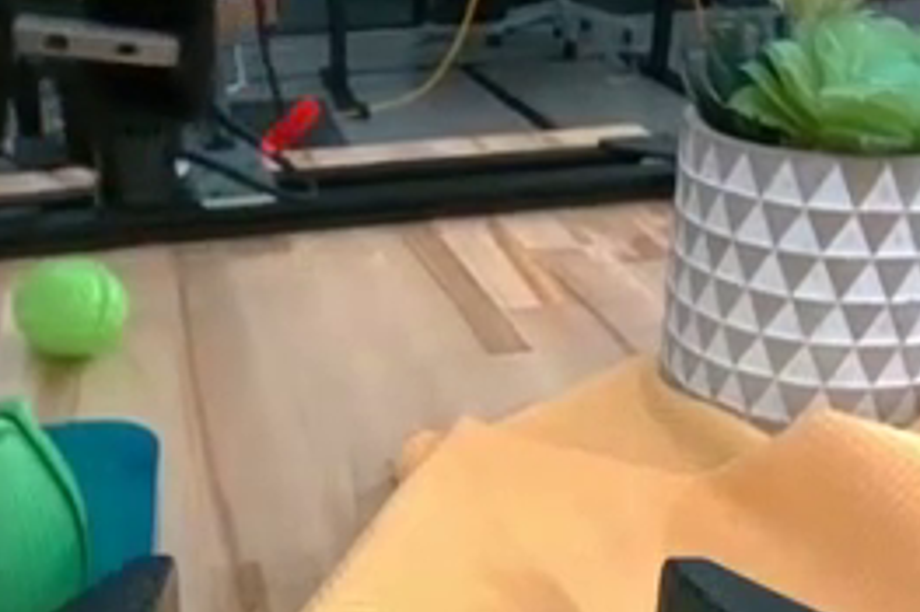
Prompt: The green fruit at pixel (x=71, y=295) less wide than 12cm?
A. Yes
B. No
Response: A

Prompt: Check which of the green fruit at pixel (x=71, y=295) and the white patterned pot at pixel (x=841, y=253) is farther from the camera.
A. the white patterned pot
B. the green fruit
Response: B

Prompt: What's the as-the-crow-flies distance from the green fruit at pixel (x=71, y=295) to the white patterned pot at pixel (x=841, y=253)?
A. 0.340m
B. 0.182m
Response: A

